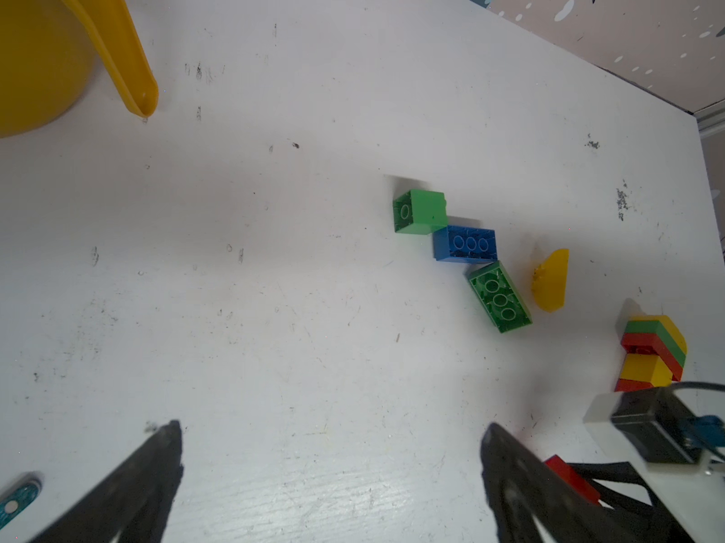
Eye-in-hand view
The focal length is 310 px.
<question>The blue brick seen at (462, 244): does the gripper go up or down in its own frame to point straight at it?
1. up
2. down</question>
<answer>2. down</answer>
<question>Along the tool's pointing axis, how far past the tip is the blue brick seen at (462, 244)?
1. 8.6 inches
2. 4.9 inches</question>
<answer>1. 8.6 inches</answer>
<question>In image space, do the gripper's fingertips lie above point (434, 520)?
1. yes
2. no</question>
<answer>1. yes</answer>
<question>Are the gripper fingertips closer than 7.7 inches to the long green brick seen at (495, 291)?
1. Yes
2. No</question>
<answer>2. No</answer>
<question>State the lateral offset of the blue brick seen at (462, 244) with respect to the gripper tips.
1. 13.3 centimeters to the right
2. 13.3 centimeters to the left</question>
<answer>1. 13.3 centimeters to the right</answer>
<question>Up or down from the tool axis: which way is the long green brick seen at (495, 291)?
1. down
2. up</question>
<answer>1. down</answer>
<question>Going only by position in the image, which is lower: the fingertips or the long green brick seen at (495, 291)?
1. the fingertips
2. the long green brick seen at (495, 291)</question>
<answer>1. the fingertips</answer>
